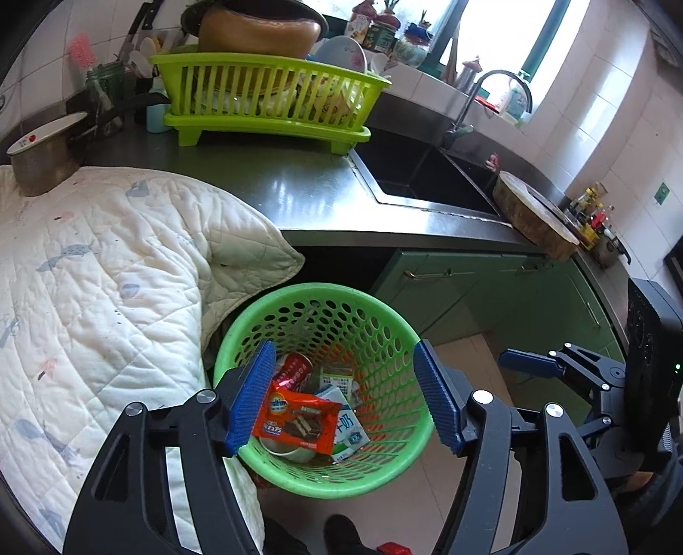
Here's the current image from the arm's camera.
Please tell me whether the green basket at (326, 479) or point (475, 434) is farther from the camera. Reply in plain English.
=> Of the green basket at (326, 479) and point (475, 434), the one with the larger depth is the green basket at (326, 479).
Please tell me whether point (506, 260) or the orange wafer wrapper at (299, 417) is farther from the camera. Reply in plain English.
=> Of point (506, 260) and the orange wafer wrapper at (299, 417), the one with the larger depth is point (506, 260).
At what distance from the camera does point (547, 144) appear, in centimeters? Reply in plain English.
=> The camera sees point (547, 144) at a depth of 94.8 cm.
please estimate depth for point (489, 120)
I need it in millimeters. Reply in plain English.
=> The distance from the camera to point (489, 120) is 805 mm.
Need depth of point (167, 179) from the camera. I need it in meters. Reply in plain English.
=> The z-distance from the camera to point (167, 179) is 0.292 m.
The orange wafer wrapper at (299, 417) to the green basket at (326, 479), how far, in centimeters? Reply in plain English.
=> The Euclidean distance from the orange wafer wrapper at (299, 417) to the green basket at (326, 479) measures 9.3 cm.
